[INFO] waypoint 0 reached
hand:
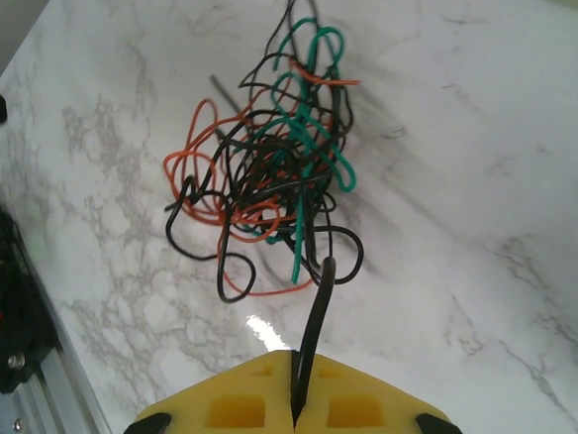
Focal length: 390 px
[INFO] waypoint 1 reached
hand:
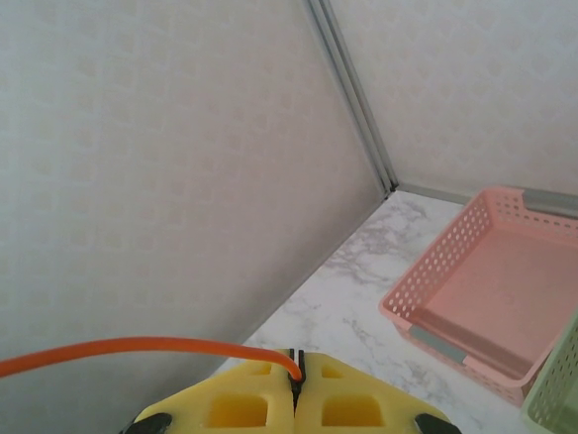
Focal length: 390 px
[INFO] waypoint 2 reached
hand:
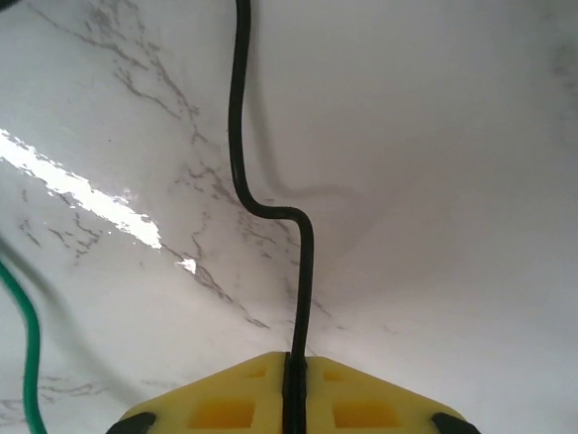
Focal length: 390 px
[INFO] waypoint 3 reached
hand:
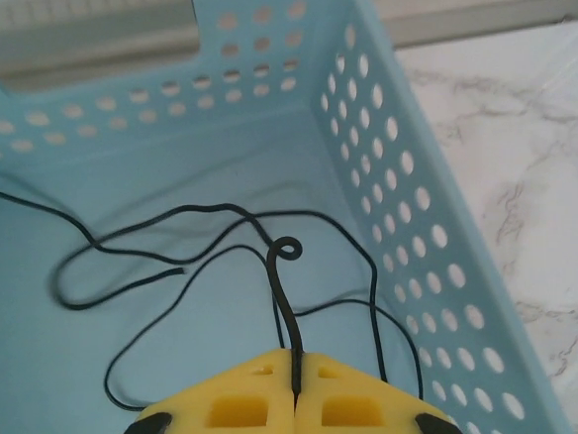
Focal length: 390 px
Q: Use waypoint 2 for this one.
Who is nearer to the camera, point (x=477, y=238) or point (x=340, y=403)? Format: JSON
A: {"estimate": "point (x=340, y=403)"}
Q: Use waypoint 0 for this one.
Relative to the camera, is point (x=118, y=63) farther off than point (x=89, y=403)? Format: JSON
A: {"estimate": true}
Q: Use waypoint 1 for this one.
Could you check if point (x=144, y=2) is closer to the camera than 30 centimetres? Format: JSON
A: {"estimate": false}
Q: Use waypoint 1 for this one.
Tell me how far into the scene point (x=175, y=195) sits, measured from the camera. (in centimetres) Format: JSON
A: {"estimate_cm": 67.1}
